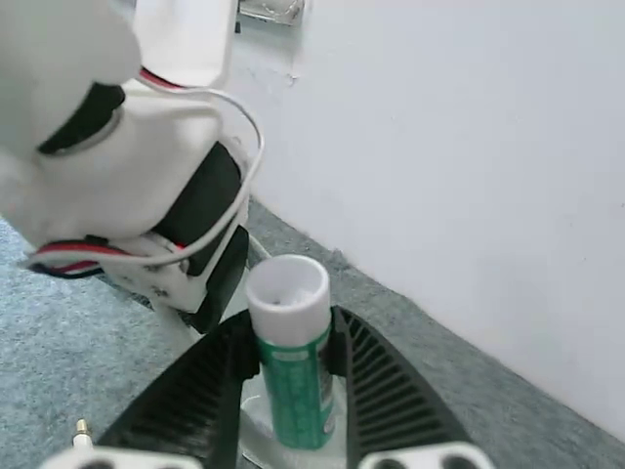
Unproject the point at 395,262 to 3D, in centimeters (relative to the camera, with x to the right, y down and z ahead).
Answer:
(7.9, 2.9, 47.8)

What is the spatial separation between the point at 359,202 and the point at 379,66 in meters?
0.142

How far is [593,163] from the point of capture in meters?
0.330

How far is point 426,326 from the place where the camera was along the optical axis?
435 mm

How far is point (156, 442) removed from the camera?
0.078m

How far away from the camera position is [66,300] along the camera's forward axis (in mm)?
372

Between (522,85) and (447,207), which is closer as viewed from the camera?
(522,85)

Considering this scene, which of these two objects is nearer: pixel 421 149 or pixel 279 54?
pixel 421 149

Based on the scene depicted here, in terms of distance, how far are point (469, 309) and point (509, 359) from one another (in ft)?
0.185

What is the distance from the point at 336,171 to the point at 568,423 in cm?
32.8

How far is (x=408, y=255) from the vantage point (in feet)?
1.521

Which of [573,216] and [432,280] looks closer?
[573,216]

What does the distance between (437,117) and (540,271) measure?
0.163 m

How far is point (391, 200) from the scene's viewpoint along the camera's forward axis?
0.464 meters

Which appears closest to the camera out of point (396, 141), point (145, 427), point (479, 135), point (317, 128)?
point (145, 427)

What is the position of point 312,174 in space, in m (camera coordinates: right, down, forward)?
(-0.013, -0.074, 0.534)

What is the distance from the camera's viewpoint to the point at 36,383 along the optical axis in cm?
30.7

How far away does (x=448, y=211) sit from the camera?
0.421 metres

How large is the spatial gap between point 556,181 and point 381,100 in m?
0.181

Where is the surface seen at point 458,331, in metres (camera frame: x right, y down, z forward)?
(0.137, 0.097, 0.443)

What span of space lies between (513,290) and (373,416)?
34.9cm

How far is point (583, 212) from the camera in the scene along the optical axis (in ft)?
1.124

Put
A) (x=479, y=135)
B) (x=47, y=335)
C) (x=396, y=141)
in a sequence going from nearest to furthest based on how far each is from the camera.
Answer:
(x=47, y=335) < (x=479, y=135) < (x=396, y=141)
